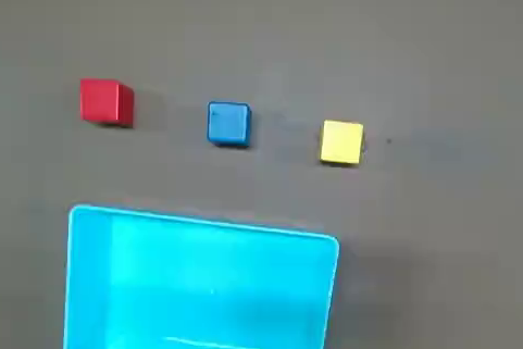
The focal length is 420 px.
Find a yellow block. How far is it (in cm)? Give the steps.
Location: (340, 139)
Edge pixels: (339, 162), (343, 122)
Span in the image = √((343 - 339)² + (162 - 122)²) = 40 px
Real span ≈ 5.0 cm
Distance = focal length · real span / span in the image = 420 · 5.0 / 40 = 52.5 cm
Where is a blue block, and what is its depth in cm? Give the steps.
Location: (227, 117)
Edge pixels: (227, 144), (230, 102)
Span in the image = √((230 - 227)² + (144 - 102)²) = 42 px
Real span ≈ 5.0 cm
Distance = focal length · real span / span in the image = 420 · 5.0 / 42 = 50.0 cm
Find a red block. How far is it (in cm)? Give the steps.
Location: (107, 101)
Edge pixels: (81, 102), (133, 102)
Span in the image = 133 - 81 = 52 px
Real span ≈ 6.2 cm
Distance = focal length · real span / span in the image = 420 · 6.2 / 52 = 50.1 cm
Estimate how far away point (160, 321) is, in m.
0.62
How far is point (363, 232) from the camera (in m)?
0.59
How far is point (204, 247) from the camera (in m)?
0.60
